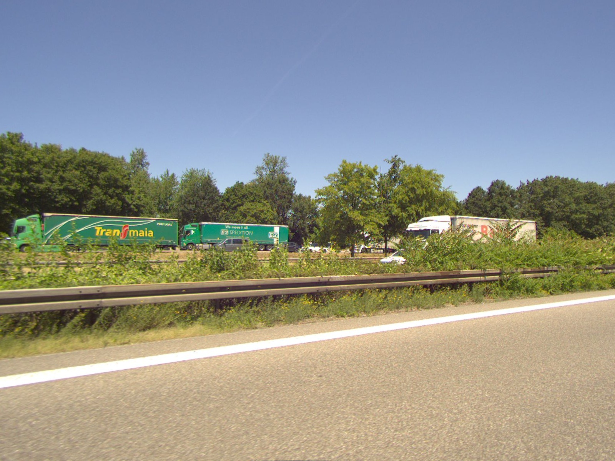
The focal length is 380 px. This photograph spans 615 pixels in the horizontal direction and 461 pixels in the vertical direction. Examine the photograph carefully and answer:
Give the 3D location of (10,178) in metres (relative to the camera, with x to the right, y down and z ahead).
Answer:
(-36.89, -6.27, 46.14)

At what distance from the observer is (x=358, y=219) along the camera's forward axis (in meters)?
37.5

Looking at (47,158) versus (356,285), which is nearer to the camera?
(356,285)

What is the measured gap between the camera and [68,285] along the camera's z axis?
511cm

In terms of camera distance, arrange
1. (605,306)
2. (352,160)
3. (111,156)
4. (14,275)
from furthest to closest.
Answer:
(111,156)
(352,160)
(605,306)
(14,275)

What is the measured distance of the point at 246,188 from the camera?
261ft

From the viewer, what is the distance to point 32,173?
157 feet

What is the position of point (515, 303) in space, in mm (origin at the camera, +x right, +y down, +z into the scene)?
(4736, 1594, 8747)

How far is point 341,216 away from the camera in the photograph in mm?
40154

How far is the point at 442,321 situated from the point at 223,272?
3.95 meters

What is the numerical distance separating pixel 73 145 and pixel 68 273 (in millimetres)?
57372

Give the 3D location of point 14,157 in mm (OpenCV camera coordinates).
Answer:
(-36408, -8742, 46136)

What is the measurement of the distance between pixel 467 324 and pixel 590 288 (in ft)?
25.1

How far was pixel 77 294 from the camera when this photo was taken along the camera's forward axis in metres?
5.25

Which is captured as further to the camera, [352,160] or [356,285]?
[352,160]

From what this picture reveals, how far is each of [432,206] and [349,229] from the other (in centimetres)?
925

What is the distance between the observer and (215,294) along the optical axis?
625 cm

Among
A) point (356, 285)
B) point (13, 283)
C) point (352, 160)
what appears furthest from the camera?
point (352, 160)

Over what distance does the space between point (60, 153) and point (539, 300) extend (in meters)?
57.4

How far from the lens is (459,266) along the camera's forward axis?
9647mm

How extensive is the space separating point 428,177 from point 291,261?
3562 cm

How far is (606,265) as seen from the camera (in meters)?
14.3

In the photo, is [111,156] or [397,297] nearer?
[397,297]
